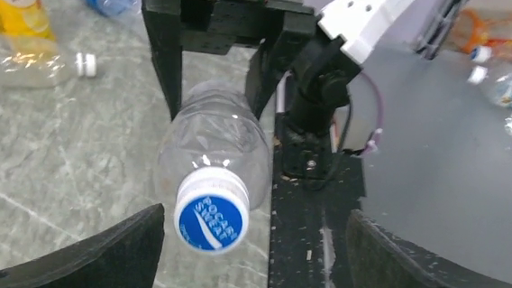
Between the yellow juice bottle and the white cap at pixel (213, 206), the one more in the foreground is the white cap.
